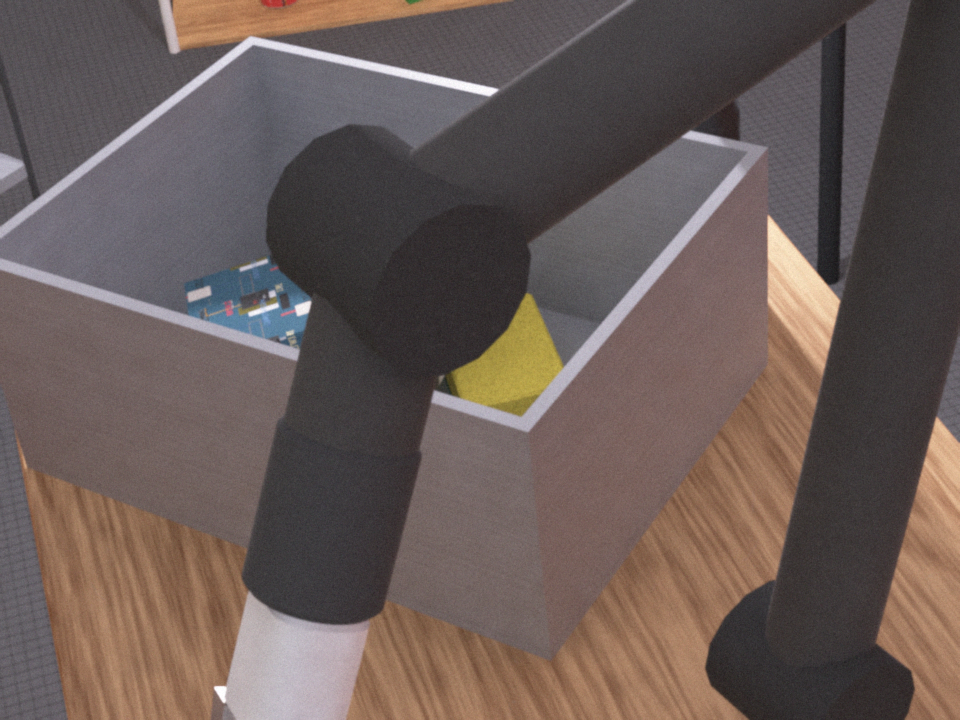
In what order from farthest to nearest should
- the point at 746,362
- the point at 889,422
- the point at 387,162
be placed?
the point at 746,362 > the point at 889,422 > the point at 387,162

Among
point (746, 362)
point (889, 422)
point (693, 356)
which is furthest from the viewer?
point (746, 362)

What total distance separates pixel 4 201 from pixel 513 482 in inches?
74.77

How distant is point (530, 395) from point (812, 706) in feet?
1.301

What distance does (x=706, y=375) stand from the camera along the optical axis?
3.844ft

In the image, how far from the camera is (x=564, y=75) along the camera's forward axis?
65.8cm

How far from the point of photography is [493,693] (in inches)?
41.59

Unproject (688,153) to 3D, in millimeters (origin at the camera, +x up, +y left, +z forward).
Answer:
(130, -131, 1187)

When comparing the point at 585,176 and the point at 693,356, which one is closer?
the point at 585,176

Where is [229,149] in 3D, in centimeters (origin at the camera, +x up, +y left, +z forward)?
(15.0, 17.9, 134.3)

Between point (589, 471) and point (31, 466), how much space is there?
41.1 centimetres

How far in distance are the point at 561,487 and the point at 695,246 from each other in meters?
0.177

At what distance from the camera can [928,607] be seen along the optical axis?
1.077 meters

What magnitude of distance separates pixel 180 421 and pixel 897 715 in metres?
0.466

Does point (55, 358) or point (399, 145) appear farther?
point (55, 358)

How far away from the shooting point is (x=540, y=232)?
67.4cm

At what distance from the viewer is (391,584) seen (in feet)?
3.645

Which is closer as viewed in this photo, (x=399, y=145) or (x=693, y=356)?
(x=399, y=145)

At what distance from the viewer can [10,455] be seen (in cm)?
226.8

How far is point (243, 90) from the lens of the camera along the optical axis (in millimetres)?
1340

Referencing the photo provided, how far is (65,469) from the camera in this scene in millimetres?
1230

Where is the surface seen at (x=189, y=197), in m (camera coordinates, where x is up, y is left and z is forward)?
(0.114, 0.203, 1.317)
